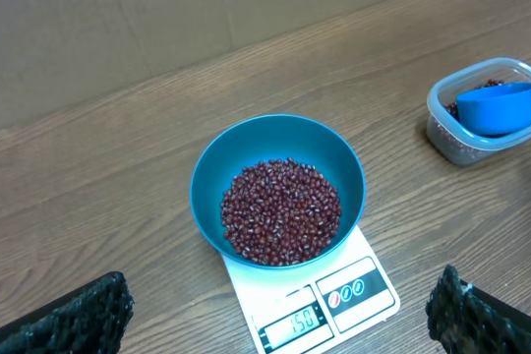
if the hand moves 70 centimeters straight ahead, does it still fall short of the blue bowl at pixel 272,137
No.
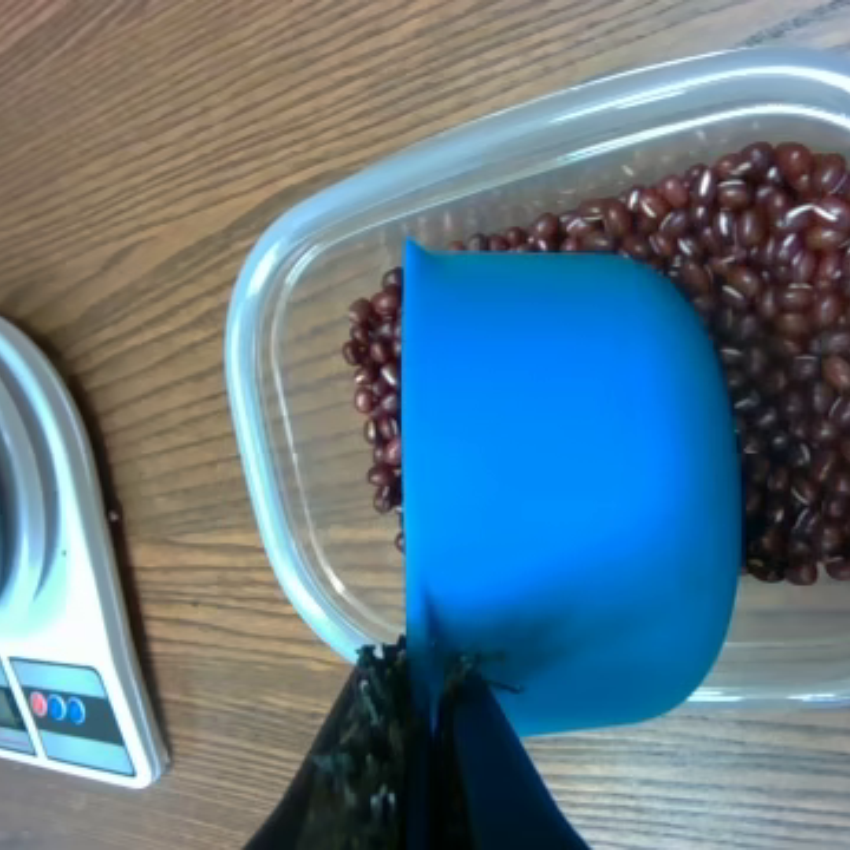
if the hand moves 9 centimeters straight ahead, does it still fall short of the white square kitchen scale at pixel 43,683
Yes.
